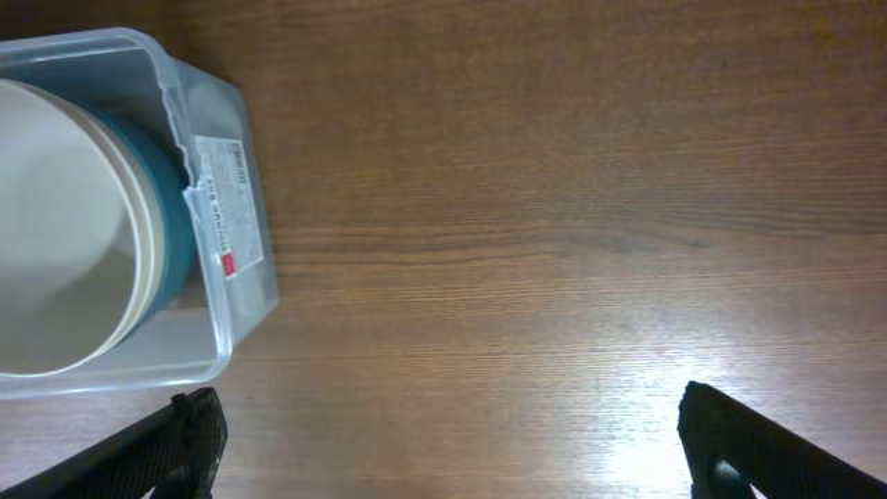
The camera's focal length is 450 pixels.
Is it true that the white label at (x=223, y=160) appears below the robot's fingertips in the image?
No.

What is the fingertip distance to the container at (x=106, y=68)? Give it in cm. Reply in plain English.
The gap between the jaw tips and the container at (x=106, y=68) is about 27.9 centimeters.

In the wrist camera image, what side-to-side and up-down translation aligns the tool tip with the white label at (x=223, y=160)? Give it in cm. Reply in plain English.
In the wrist camera view, aligning the jaws with the white label at (x=223, y=160) takes a move of 12.9 centimeters to the left and 0.9 centimeters up.

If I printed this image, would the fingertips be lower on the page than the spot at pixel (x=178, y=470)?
No.

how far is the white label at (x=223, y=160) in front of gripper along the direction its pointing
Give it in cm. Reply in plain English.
In the pointing direction, the distance still to close between the jaws and the white label at (x=223, y=160) is 18.9 centimeters.

